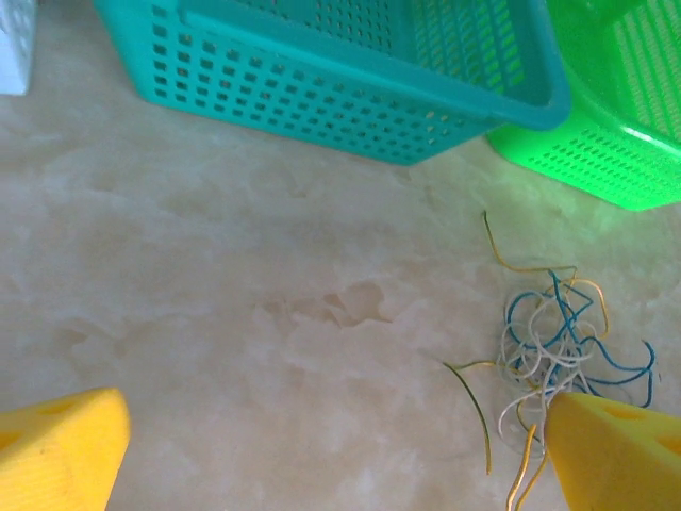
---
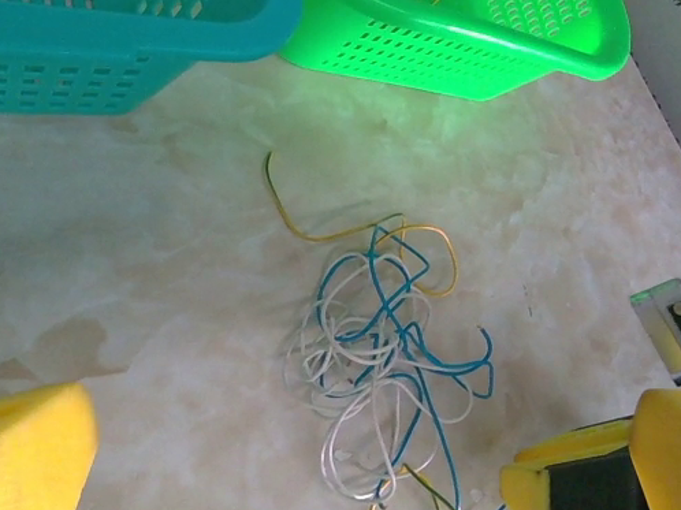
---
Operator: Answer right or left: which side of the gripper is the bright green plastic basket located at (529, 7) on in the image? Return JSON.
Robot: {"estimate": "right"}
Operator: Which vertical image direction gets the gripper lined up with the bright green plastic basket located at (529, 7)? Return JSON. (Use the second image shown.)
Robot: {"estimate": "up"}
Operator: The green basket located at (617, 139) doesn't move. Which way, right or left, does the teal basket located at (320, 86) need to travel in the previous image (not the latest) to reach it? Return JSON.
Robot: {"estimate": "right"}
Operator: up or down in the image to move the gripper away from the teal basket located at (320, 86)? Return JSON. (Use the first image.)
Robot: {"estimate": "down"}
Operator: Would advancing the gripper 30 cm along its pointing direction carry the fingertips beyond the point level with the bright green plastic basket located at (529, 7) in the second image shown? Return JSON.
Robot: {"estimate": false}
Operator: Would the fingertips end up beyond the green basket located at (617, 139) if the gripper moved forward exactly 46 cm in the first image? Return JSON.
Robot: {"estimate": true}
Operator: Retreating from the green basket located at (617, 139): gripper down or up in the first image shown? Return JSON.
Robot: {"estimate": "down"}
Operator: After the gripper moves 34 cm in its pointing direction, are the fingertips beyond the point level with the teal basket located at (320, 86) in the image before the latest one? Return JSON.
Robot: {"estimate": true}
